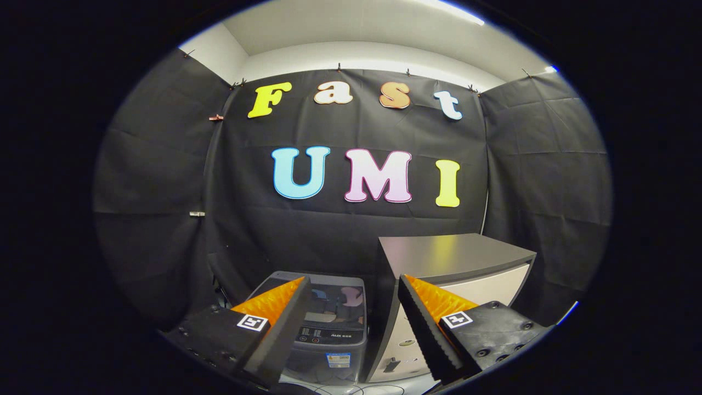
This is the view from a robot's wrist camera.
Given the surface at (458, 317) and the taller cabinet near (454, 258), return the one closer to the camera. The surface at (458, 317).
How much deeper does the surface at (231, 229) sit in the image than the small grey top-loading washing machine near (329, 329)? Approximately 51.2cm.
Estimate the distance between the camera and the surface at (292, 137). Approximately 90.3cm.
Give the depth of the surface at (281, 114) relative to the camera. Approximately 89.8cm.
How far is the surface at (335, 106) located from the small grey top-loading washing machine near (329, 329)? Approximately 119.1cm.
From the surface at (316, 120), how far is the taller cabinet near (454, 258)? Approximately 99.9cm.
Could you estimate how far the surface at (335, 106) is from the camera? Approximately 90.8cm.
Compute the depth of the surface at (316, 120) in camera coordinates. Approximately 90.7cm.
